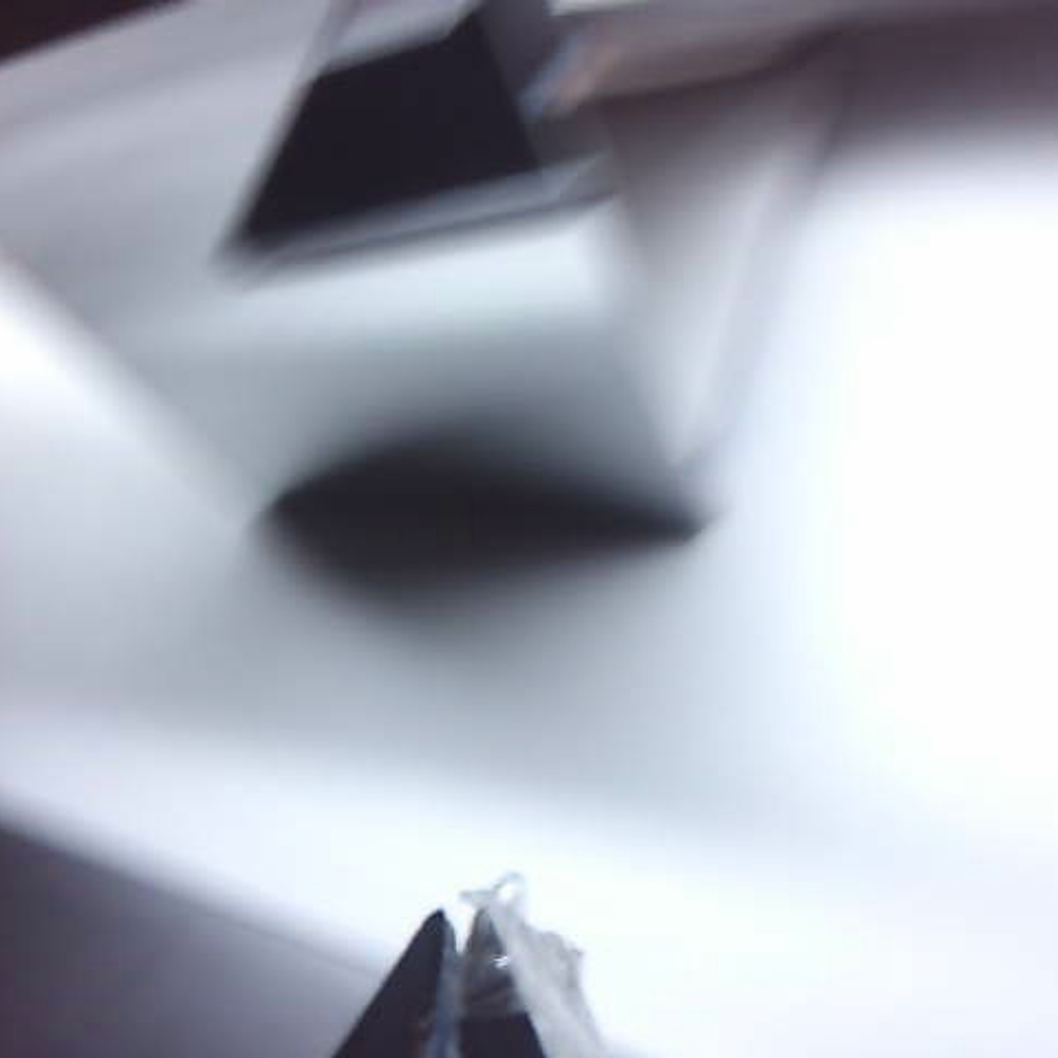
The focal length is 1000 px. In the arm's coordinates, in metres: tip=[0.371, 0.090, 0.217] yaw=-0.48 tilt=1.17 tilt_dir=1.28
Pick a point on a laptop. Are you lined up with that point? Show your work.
Laptop: at (38, 929)
Where the gripper would land if it went straight down: below the image
Gap right in the image ~ -0.260 m
Gap up in the image ~ 0.049 m
Image right, in the arm's axes = (cos(yaw), sin(yaw)) = (cos(-0.48), sin(-0.48)) = (0.887, -0.462)
Image up, in the arm's axes = (-sin(yaw), cos(yaw)) = (0.462, 0.887)
Move = gap right * image right + gap up * image up = -0.260 * (0.887, -0.462) + 0.049 * (0.462, 0.887) = (-0.208, 0.164) m
Target = tip + move = (0.371, 0.090) + (-0.208, 0.164) = (0.163, 0.254) m
Distance to move = sqrt((-0.208)**2 + 0.164**2) = 0.265 m
Lined up (within 0.02 m)? 0.265 >= 0.02, so no
